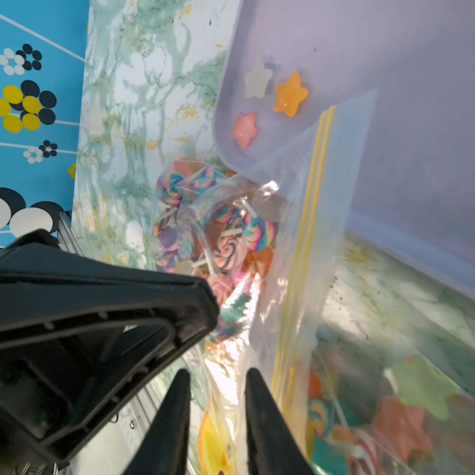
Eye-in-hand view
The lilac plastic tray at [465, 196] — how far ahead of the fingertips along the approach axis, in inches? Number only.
1.6
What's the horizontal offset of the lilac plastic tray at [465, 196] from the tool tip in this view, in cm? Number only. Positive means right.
10.3
